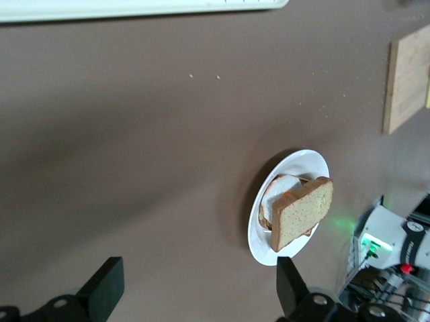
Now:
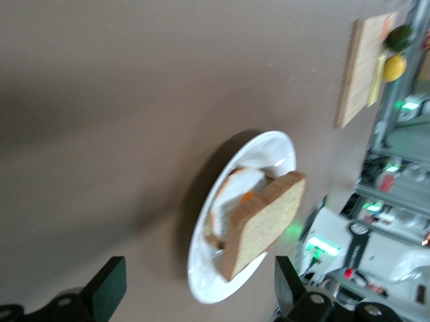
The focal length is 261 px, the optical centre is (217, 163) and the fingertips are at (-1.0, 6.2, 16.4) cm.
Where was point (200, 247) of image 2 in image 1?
[256, 227]
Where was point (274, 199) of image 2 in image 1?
[303, 196]
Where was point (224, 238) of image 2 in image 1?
[271, 221]
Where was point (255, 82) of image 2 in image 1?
[290, 117]
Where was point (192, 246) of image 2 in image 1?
[250, 226]
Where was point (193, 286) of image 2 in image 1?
[253, 252]
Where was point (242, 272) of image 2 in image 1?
[287, 246]
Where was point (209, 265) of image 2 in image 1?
[264, 239]
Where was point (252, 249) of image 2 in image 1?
[292, 230]
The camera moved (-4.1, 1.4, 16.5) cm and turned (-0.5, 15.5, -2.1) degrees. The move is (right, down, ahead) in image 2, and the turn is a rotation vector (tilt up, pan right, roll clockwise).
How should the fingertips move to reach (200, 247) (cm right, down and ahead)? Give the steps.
Same point in image 1: (256, 227)
Lens distortion: small
With the camera's turn undone = (256, 227) rotated by (0.5, -15.5, 2.1) degrees = (183, 225)
Disparity in y = 225 - 247 = -22 px
Pixels from centre = 225 - 163 = 62 px
Depth = (focal length · move down - pixels from centre · move ahead) / disparity = (261 · 1.4 - 62 · 16.5) / (-22) = (365.4 - 1023) / (-22) = -657.6 / (-22) = 29.9 cm
Right of the camera = (x - centre x) · depth / focal length = (200 - 217) · 29.9 / 261 = -1.9 cm
Down from the camera = (y - centre y) · depth / focal length = (247 - 163) · 29.9 / 261 = 9.6 cm
Offset = (right, down, depth) - fingertips = (-1.9, 9.6, 29.9) - (-1.0, 6.2, 16.4) = (-0.9, 3.4, 13.5) cm
Would closing now pinch that exact spot? no
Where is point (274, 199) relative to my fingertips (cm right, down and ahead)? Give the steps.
Same point in image 1: (303, 196)
Lens distortion: small
With the camera's turn undone = (303, 196) rotated by (0.5, -15.5, 2.1) degrees = (228, 194)
Disparity in x = 228 - 274 = -46 px
Pixels from centre = 228 - 217 = 11 px
Depth = (focal length · move right - pixels from centre · move ahead) / disparity = (261 · (-4.1) - 11 · 16.5) / (-46) = (-1070.1 - 181.5) / (-46) = -1251.6 / (-46) = 27.2 cm
Right of the camera = (x - centre x) · depth / focal length = (274 - 217) · 27.2 / 261 = 5.9 cm
Down from the camera = (y - centre y) · depth / focal length = (199 - 163) · 27.2 / 261 = 3.8 cm
Offset = (right, down, depth) - fingertips = (5.9, 3.8, 27.2) - (-1.0, 6.2, 16.4) = (6.9, -2.4, 10.8) cm
Would closing now pinch that exact spot? no
